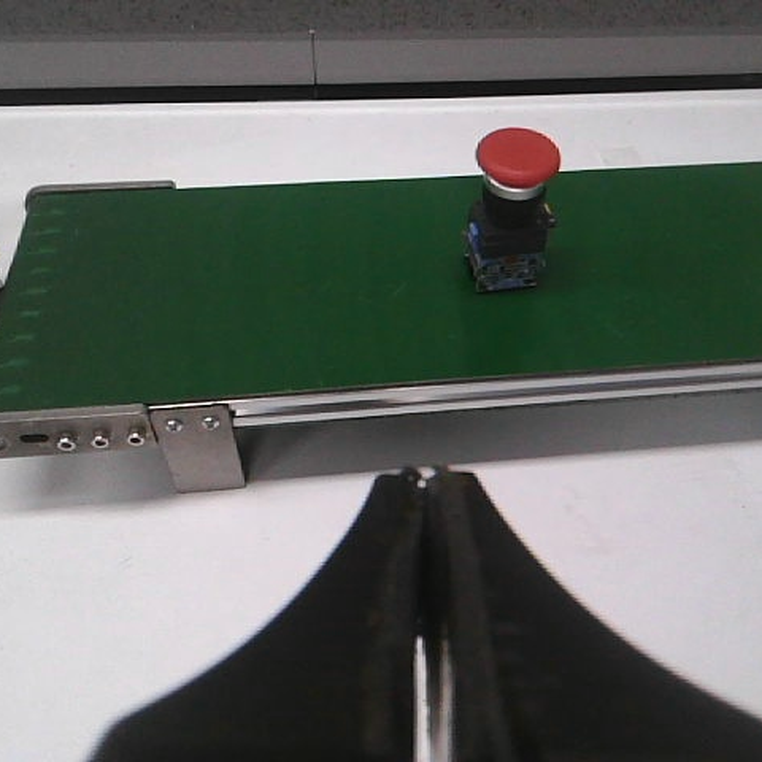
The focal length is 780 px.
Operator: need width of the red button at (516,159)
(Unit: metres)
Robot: I'd put it at 0.038 m.
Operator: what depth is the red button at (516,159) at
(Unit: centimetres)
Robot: 35.4 cm or so.
